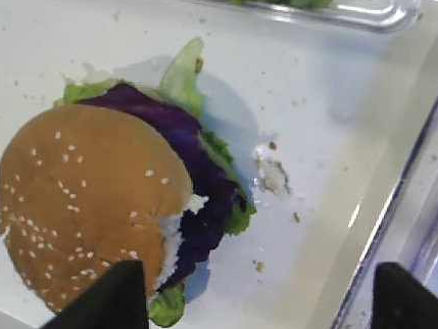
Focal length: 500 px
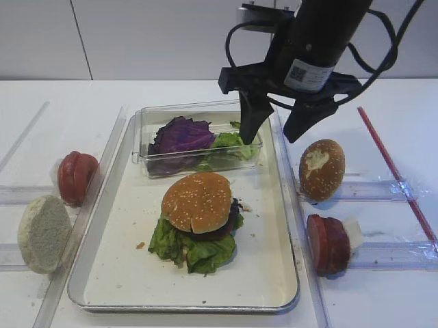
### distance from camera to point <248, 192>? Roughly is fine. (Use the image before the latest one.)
Around 10 in

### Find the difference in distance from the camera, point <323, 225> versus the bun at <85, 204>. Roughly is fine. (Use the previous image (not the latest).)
Around 2 in

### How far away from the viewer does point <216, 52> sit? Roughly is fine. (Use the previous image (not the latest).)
Around 9 in

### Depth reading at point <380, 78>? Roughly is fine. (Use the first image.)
Around 8 in

